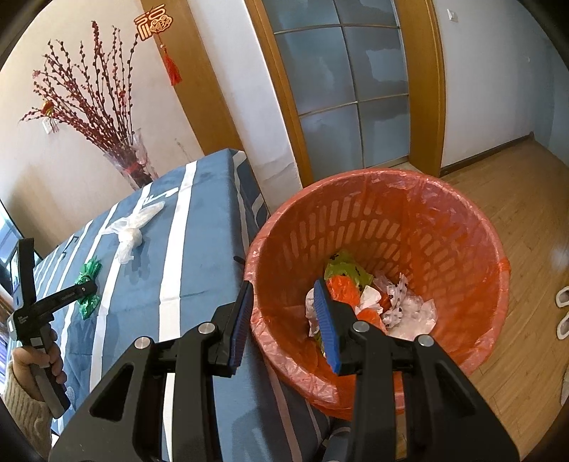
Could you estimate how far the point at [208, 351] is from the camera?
It's about 7 cm away.

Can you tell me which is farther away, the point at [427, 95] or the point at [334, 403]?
The point at [427, 95] is further away.

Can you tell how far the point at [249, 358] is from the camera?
I'd say 15 cm.

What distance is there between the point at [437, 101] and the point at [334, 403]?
About 149 cm.

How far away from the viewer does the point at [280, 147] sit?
That's 91 cm.

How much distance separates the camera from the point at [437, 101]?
90 cm from the camera.

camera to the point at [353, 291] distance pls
The depth is 29 cm.

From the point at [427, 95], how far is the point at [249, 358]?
~155 cm

